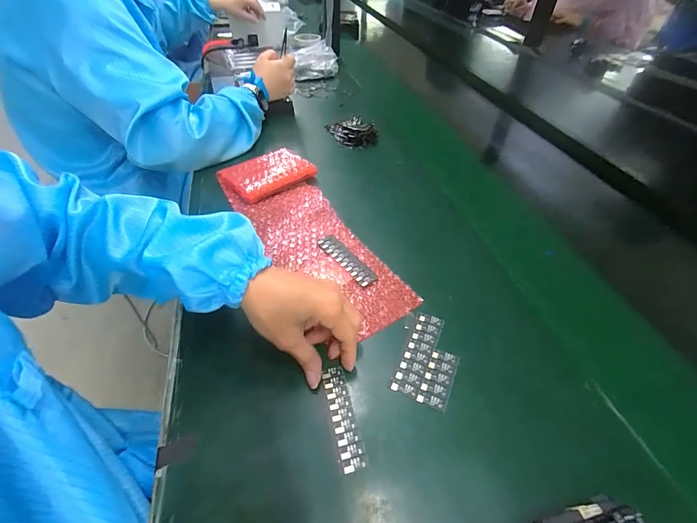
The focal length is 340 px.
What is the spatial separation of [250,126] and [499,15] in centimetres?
145.8

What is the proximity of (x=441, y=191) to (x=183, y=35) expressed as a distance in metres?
0.841

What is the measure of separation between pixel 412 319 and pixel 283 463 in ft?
0.599

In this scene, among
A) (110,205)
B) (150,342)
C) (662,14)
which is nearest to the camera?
(110,205)

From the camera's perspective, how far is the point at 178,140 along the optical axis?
0.533 meters

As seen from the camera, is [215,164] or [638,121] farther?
[638,121]

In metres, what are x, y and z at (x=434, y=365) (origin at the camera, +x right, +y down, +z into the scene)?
(0.084, 0.102, 0.327)

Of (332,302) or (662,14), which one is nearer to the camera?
(332,302)

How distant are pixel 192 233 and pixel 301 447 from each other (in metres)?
0.203

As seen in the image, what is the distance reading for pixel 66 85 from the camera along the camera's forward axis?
508 mm

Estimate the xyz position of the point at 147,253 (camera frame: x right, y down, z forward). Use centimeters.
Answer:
(-16.0, -0.6, 26.8)

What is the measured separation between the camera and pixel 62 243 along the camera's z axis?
288 mm

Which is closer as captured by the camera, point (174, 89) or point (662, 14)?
point (174, 89)

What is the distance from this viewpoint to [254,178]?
0.507m

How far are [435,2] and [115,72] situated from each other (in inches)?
65.28

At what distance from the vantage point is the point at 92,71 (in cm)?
49.1

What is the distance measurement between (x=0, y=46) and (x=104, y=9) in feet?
0.586

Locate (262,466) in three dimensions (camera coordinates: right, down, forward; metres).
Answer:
(-0.069, 0.165, 0.270)

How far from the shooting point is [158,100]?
19.88 inches

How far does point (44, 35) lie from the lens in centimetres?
47.6

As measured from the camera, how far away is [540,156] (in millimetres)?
684

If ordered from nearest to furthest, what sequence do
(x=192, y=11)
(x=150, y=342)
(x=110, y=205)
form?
(x=110, y=205) → (x=192, y=11) → (x=150, y=342)

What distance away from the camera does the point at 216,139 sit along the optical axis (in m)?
0.561
